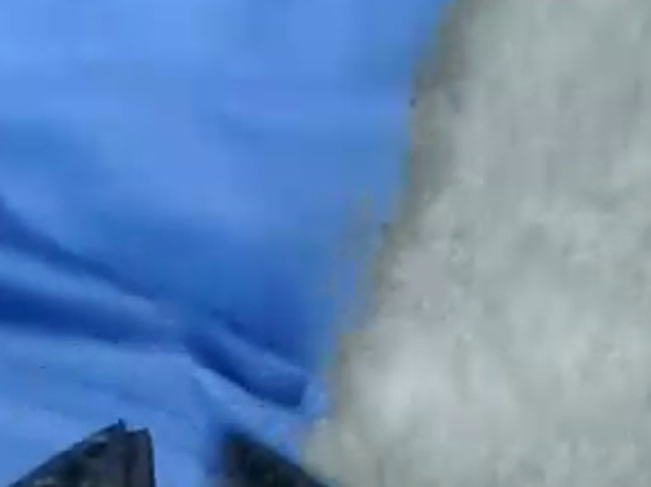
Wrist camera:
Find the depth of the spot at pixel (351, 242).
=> 5.8 in
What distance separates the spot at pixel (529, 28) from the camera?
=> 5.7 in
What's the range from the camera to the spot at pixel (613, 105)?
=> 5.9 in
